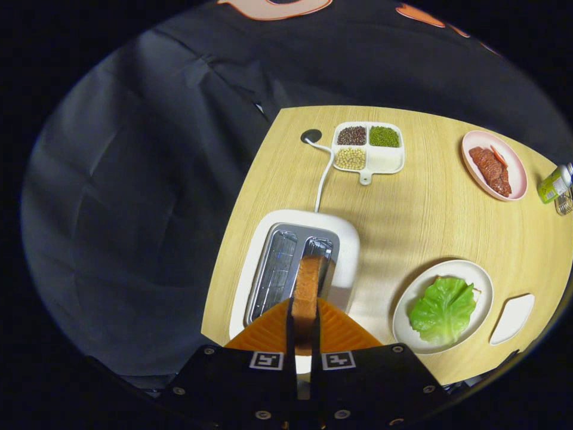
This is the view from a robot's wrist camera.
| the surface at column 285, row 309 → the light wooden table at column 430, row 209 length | 0.336 meters |
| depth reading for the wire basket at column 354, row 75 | not visible |
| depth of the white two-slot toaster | 0.190 meters |
